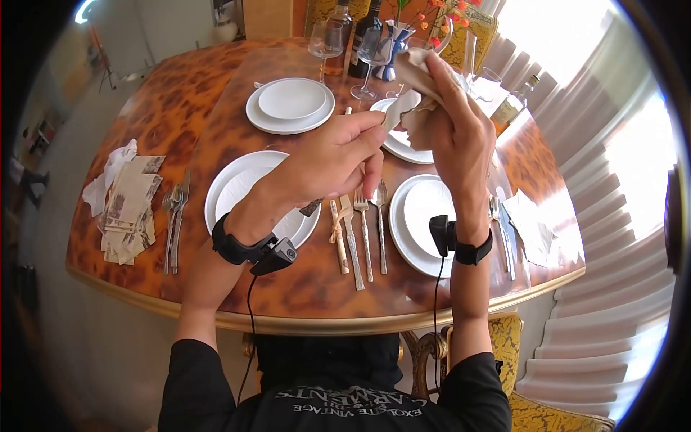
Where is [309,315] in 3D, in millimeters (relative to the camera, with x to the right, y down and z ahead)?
(-62, 170, 361)

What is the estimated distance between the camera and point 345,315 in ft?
1.20

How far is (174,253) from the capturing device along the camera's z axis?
343mm

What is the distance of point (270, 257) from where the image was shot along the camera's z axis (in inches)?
9.44

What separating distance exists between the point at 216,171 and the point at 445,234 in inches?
18.42

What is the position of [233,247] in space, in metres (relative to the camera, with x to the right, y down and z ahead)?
(-0.119, 0.031, 0.217)

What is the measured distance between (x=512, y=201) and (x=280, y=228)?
62.1 centimetres

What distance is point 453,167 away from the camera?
206mm

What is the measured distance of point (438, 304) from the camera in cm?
38.8

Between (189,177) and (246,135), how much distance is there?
0.555 feet

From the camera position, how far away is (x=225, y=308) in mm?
340

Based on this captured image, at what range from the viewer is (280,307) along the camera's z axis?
1.160 feet

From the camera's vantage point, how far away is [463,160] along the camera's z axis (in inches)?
7.66

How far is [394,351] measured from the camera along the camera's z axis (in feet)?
1.82

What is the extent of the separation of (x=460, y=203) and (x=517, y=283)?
1.336 ft

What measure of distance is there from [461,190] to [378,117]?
0.391 ft

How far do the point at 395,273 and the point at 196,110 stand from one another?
2.222ft

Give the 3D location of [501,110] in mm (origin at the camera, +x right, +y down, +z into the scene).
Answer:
(536, -369, 548)
